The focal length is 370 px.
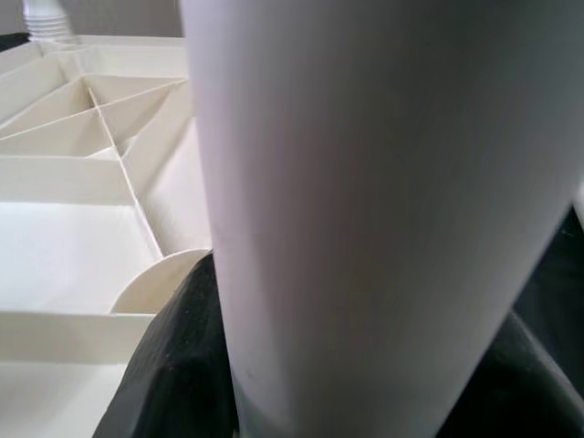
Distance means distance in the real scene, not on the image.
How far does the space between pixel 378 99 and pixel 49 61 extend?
0.462 metres

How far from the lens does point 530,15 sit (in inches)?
1.45

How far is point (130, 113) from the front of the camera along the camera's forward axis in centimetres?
31.1

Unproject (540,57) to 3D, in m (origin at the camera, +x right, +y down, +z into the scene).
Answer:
(0.027, -0.017, 0.039)

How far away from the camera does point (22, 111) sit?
0.932ft

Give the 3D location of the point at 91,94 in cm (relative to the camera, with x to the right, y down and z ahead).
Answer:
(-18.2, -11.1, 33.6)

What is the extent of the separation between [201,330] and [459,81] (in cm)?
5.0

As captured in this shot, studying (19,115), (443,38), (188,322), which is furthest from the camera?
(19,115)

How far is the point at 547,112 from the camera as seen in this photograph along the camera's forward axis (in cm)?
4.2

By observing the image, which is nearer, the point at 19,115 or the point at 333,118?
the point at 333,118

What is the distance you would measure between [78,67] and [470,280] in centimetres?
46.3

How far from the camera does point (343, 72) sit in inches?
1.64

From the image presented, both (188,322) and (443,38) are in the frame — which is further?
(188,322)

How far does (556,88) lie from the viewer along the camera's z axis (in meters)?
0.041

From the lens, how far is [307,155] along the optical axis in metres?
0.047

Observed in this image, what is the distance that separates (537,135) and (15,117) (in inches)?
13.98

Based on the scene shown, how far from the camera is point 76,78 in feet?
1.265

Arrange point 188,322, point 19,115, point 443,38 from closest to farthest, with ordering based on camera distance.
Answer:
point 443,38 < point 188,322 < point 19,115

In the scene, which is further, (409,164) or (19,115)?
(19,115)

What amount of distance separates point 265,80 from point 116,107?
0.307 meters

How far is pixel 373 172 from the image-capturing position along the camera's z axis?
0.046m

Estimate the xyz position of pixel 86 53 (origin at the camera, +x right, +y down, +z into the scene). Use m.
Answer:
(-0.233, -0.186, 0.418)
